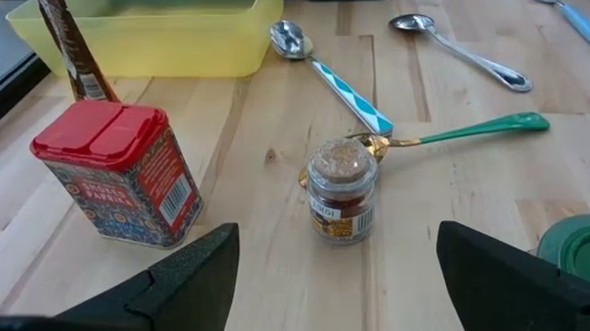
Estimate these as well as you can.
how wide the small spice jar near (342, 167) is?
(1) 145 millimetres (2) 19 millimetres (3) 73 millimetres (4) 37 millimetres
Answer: (4)
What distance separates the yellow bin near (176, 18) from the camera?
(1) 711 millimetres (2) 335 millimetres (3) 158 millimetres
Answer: (2)
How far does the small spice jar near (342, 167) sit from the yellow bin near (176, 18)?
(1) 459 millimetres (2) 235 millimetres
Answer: (2)
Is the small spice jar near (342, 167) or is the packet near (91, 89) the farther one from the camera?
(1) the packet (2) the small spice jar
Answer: (1)
